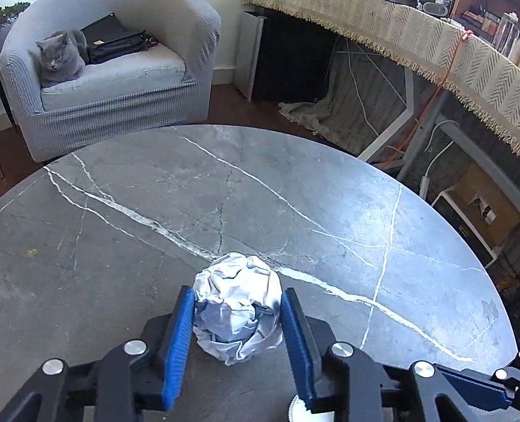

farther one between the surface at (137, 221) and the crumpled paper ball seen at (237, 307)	The surface at (137, 221).
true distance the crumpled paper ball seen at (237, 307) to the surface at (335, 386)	56mm.
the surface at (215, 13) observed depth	734mm.
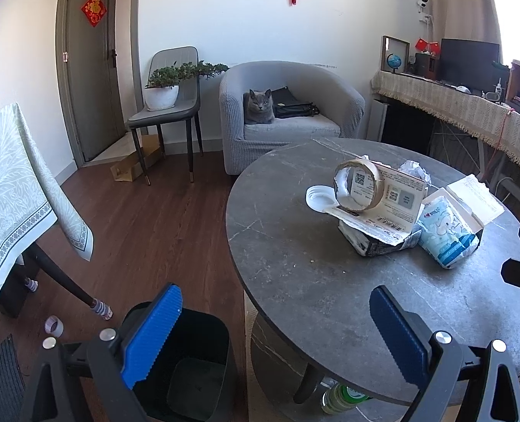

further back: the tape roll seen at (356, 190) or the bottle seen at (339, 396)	The bottle.
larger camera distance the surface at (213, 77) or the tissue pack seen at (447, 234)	The surface at (213, 77).
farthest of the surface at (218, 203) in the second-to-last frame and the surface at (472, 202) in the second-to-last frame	The surface at (472, 202) in the second-to-last frame.
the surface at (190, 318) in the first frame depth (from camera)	106mm.
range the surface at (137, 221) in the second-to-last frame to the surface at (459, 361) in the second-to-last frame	254mm.
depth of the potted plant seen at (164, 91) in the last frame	1157mm.
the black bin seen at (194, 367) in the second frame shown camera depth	534mm.
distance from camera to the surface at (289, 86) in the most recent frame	1378mm.
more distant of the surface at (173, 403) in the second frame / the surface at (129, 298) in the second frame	The surface at (129, 298) in the second frame.
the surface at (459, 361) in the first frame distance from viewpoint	146mm.
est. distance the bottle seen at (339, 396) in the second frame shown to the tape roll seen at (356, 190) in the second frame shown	325mm.
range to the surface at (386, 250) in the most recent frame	187mm.
